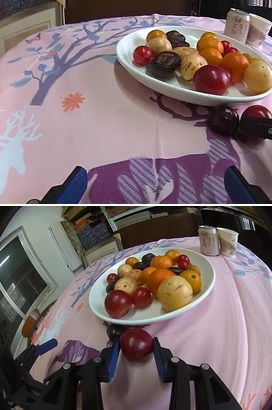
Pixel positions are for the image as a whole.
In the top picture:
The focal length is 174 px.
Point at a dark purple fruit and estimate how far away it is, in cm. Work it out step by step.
Location: (223, 121)
Edge pixels: (221, 135), (227, 105)
Apparent size = √((227 − 221)² + (135 − 105)²) = 31 px
Real size ≈ 3.1 cm
Depth = focal length × real size / apparent size = 174 × 3.1 / 31 = 17.4 cm
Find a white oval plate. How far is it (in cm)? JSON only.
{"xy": [130, 67], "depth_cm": 19.0}
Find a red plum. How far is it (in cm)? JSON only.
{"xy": [257, 110], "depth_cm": 15.5}
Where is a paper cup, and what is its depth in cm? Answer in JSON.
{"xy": [260, 29], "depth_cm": 34.7}
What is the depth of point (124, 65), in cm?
19.7
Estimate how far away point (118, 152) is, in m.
0.157
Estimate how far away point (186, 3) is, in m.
0.939
